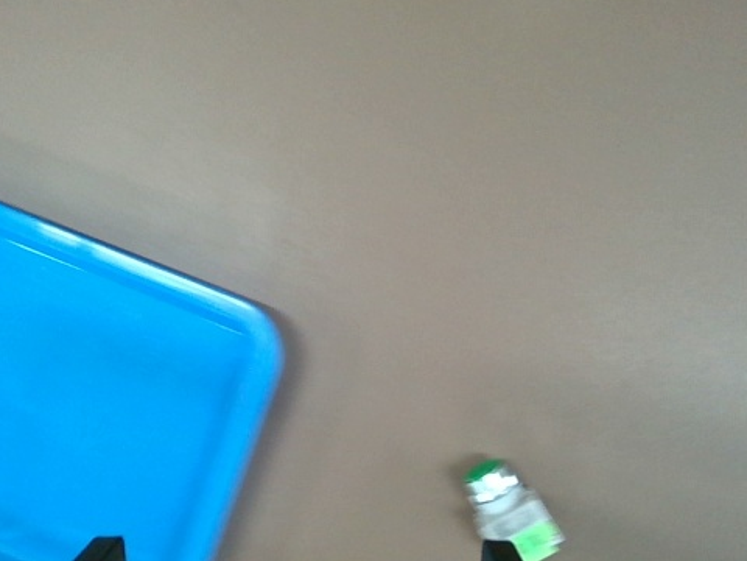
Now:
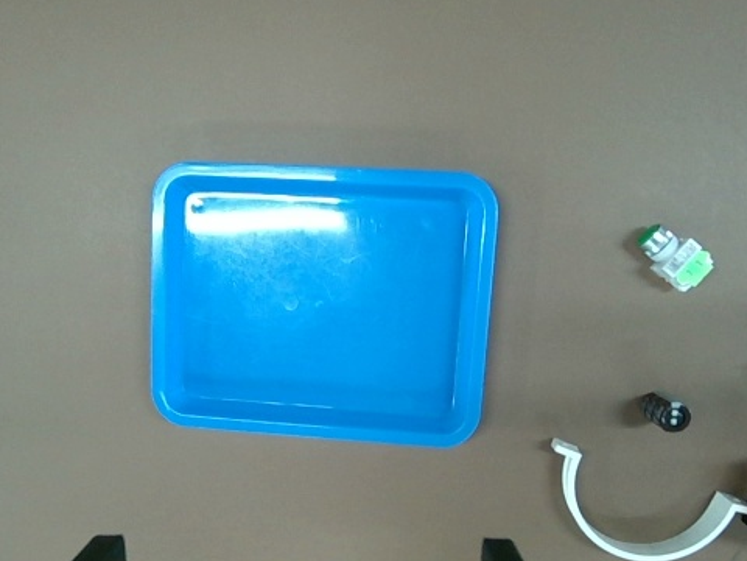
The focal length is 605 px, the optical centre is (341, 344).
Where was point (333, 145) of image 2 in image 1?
[103, 200]
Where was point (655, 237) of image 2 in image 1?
[489, 481]
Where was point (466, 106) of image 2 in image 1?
[292, 208]
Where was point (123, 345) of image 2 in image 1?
out of view
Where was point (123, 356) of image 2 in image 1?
out of view
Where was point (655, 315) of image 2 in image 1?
out of view
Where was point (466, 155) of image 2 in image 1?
[273, 274]
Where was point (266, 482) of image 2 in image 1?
out of view
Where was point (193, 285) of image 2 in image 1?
out of view
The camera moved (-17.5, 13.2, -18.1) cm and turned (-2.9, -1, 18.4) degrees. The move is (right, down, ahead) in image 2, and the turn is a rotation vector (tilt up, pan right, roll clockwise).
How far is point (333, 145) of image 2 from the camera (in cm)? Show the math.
Match in image 1: (103, 200)
Lens distortion: small
Without the rotation = (103, 200) rotated by (2.9, 1, -18.4) degrees = (74, 251)
Disparity in x = 74 − 333 = -259 px
Pixels from centre = 74 − 341 = -267 px
Depth = (focal length × move right − pixels from centre × move ahead) / disparity = (605 × (-17.5) − (-267) × (-18.1)) / (-259) = (-10587.5 − 4832.7) / (-259) = -15420.2 / (-259) = 59.5 cm
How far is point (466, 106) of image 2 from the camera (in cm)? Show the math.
Match in image 1: (292, 208)
Lens distortion: small
Without the rotation = (292, 208) rotated by (2.9, 1, -18.4) degrees = (256, 197)
Disparity in x = 256 − 466 = -210 px
Pixels from centre = 256 − 341 = -85 px
Depth = (focal length × move right − pixels from centre × move ahead) / disparity = (605 × (-17.5) − (-85) × (-18.1)) / (-210) = (-10587.5 − 1538.5) / (-210) = -12126 / (-210) = 57.7 cm
